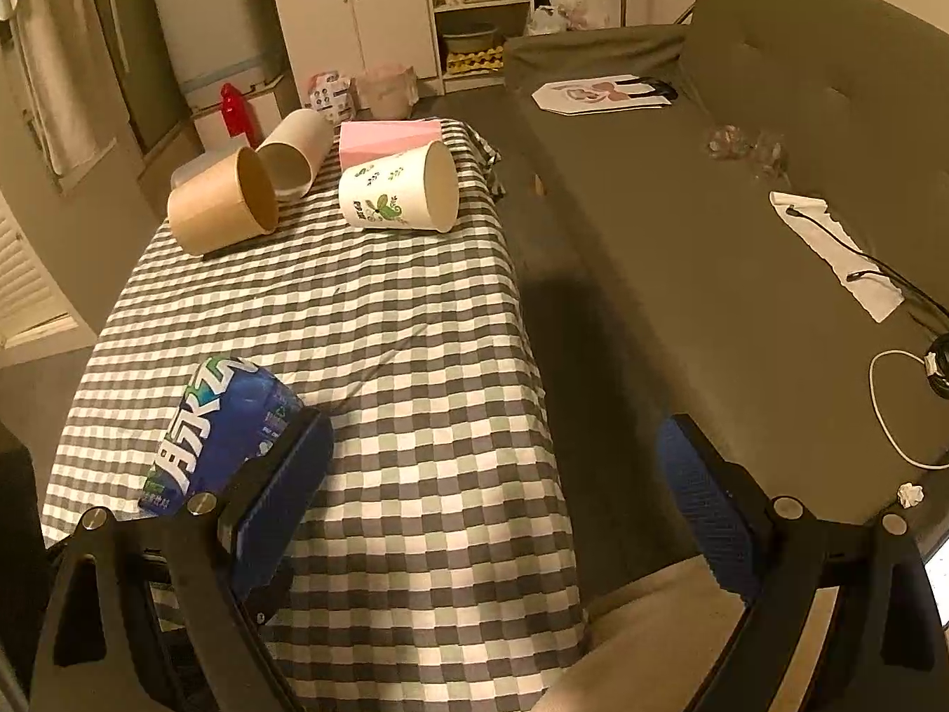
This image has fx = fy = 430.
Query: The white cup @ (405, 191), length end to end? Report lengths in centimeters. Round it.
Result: 9
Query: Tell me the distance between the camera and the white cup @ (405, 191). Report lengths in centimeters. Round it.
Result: 30
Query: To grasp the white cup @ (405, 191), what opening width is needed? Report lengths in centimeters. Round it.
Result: 6
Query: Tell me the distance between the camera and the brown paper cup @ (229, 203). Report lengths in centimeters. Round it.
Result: 31
